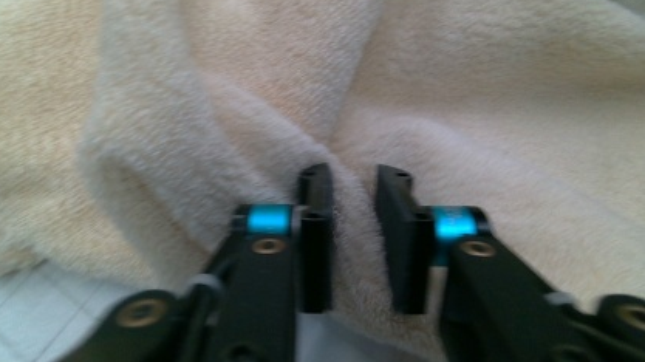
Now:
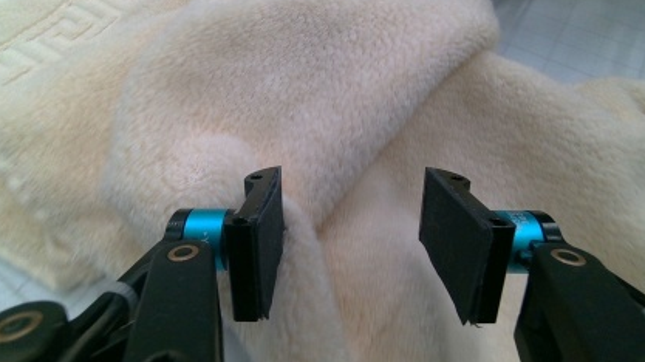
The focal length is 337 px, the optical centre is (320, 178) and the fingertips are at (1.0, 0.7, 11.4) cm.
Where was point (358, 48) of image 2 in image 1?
out of view
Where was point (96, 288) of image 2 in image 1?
[42, 274]
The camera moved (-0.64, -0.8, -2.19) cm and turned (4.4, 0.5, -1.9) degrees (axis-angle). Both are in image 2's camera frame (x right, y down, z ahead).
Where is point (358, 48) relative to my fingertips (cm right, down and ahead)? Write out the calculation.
Same point in image 1: out of view, so can't triangulate
Depth ≈ 17.3 cm
Right of the camera = (x - centre x) * depth / focal length = (358 - 320) * 17.3 / 337 = 2.0 cm
Down from the camera = (y - centre y) * depth / focal length = (48 - 178) * 17.3 / 337 = -6.7 cm
Offset = (right, down, depth) - fingertips = (2.0, -6.7, 17.3) - (1.0, 0.7, 11.4) = (1.0, -7.4, 5.9) cm
Is that point where the fingertips would close? no
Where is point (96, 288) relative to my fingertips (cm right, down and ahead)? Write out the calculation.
Same point in image 1: (42, 274)
Lens distortion: small
Without the rotation = (42, 274) rotated by (-4.4, -0.5, 1.9) degrees = (27, 294)
Disparity in x = 27 - 96 = -69 px
Pixels from centre = 27 - 320 = -293 px
Depth = (focal length * move right - pixels from centre * move ahead) / disparity = (337 * (-0.64) - (-293) * (-2.19)) / (-69) = (-215.68 - 641.67) / (-69) = -857.35 / (-69) = 12.4 cm
Right of the camera = (x - centre x) * depth / focal length = (96 - 320) * 12.4 / 337 = -8.2 cm
Down from the camera = (y - centre y) * depth / focal length = (288 - 178) * 12.4 / 337 = 4.0 cm
Offset = (right, down, depth) - fingertips = (-8.2, 4.0, 12.4) - (1.0, 0.7, 11.4) = (-9.2, 3.3, 1.0) cm
Is that point where the fingertips would close? no
